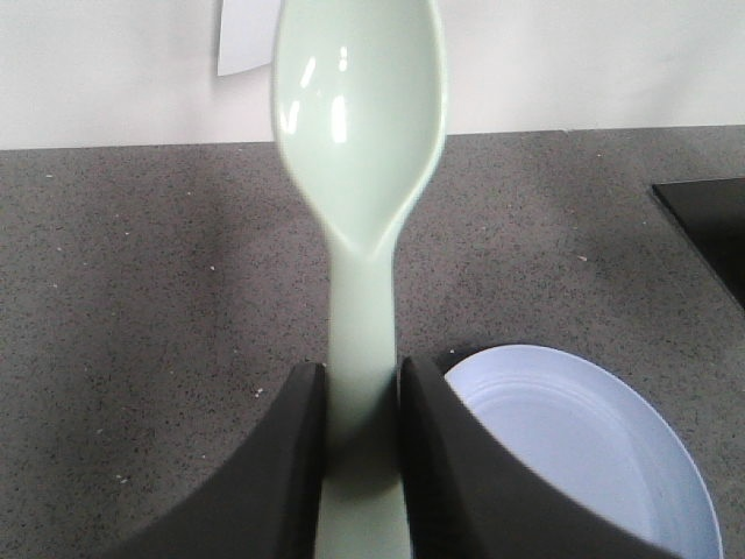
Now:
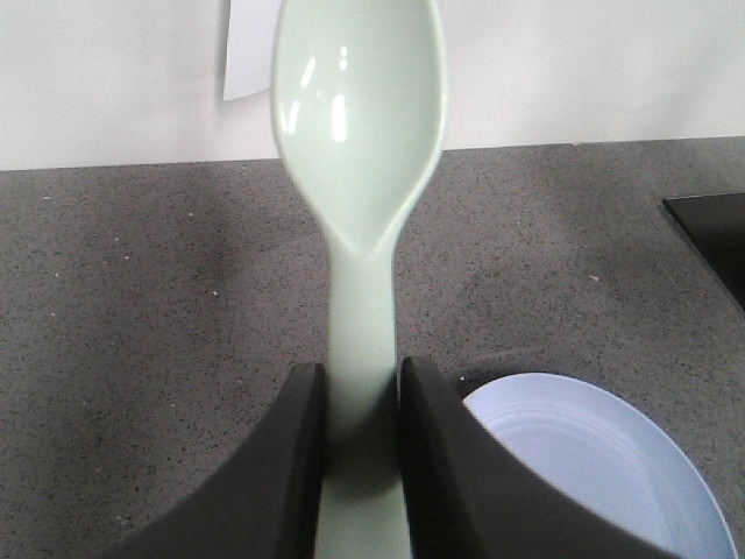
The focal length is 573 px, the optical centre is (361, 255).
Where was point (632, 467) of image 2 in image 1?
[616, 436]
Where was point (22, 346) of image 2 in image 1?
[25, 315]
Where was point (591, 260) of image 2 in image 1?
[580, 241]
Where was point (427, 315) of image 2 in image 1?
[419, 291]
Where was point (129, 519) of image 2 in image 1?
[129, 478]
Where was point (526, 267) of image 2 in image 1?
[516, 247]
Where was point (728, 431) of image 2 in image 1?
[711, 405]
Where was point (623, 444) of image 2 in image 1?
[607, 413]
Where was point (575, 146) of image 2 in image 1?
[567, 132]
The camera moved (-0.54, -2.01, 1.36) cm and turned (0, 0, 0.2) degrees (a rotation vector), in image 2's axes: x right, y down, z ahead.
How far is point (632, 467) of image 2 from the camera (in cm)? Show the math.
Same point in image 1: (616, 436)
Lens distortion: small
Without the rotation = (616, 436) rotated by (0, 0, -0.2) degrees = (617, 435)
Disparity in y = 435 − 467 = -32 px
Pixels from centre = 435 − 255 = 180 px
Depth = (focal length × move down − pixels from centre × move ahead) ÷ disparity = (573 × (-2.01) − 180 × 1.36) ÷ (-32) = (-1151.73 − 244.8) ÷ (-32) = -1396.53 ÷ (-32) = 43.6 cm
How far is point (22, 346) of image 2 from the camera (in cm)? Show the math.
Same point in image 1: (25, 315)
Lens distortion: small
Without the rotation = (25, 315) rotated by (0, 0, -0.2) degrees = (25, 316)
Disparity in y = 316 − 346 = -30 px
Pixels from centre = 316 − 255 = 61 px
Depth = (focal length × move down − pixels from centre × move ahead) ÷ disparity = (573 × (-2.01) − 61 × 1.36) ÷ (-30) = (-1151.73 − 82.96) ÷ (-30) = -1234.69 ÷ (-30) = 41.2 cm
